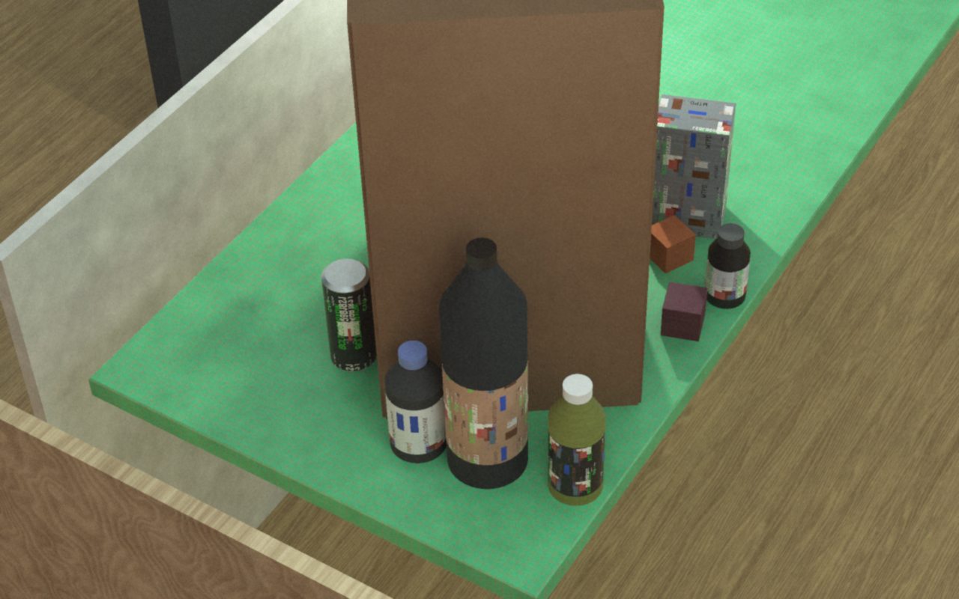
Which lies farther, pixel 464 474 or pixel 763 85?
pixel 763 85

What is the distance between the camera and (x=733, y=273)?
6.888ft

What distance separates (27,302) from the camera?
6.785 ft

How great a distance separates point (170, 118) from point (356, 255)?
0.275 metres

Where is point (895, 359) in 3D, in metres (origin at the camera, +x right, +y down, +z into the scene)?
(0.676, 0.097, 2.981)

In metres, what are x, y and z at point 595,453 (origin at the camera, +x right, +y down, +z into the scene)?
(0.119, 0.158, 1.886)

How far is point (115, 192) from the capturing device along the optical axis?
7.013 feet

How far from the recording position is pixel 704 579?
2.676m

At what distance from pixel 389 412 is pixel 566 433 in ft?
0.670

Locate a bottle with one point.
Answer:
(485, 371)

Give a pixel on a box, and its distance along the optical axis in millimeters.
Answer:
(693, 162), 2148 millimeters

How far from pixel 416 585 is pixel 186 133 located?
81.6cm

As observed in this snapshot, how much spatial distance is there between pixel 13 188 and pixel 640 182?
72.11 inches

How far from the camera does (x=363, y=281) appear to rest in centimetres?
199.6

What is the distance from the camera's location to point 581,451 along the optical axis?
1875 millimetres

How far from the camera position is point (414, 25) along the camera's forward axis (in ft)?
5.436

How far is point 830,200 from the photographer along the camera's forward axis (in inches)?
90.30

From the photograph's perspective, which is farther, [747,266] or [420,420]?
[747,266]

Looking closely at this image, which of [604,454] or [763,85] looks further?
[763,85]
